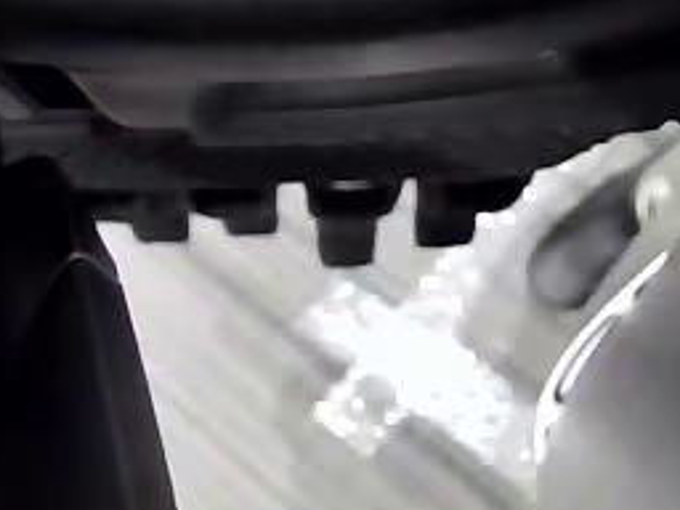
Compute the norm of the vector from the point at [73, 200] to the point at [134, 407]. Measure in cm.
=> 2cm
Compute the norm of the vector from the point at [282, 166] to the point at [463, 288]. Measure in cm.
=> 53cm
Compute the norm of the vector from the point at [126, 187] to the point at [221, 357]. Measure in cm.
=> 56cm
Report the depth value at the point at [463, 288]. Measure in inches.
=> 24in
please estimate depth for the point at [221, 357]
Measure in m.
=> 0.63m
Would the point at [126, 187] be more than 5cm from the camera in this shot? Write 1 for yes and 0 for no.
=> 1
